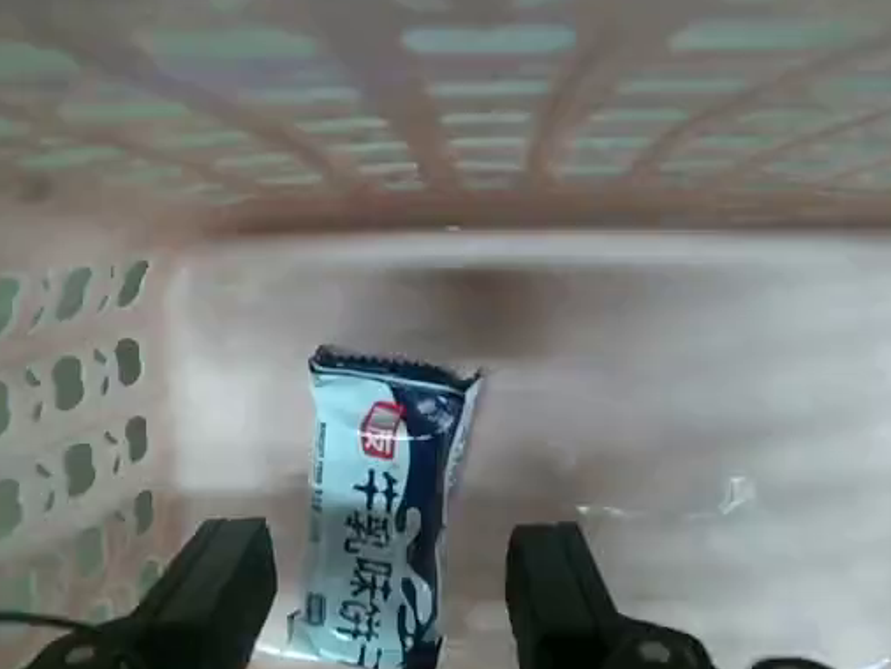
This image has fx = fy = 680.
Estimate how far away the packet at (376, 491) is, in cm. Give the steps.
True size: about 8.8 cm
Opposite edges: (352, 663), (396, 360)
Size in the image = sqrt((396 - 352)^2 + (663 - 360)^2) = 306 px
Depth = focal length * true size / size in the image = 680 * 8.8 / 306 = 19.6 cm
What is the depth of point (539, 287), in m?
0.196
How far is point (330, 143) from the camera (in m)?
0.112
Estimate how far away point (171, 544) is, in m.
0.207
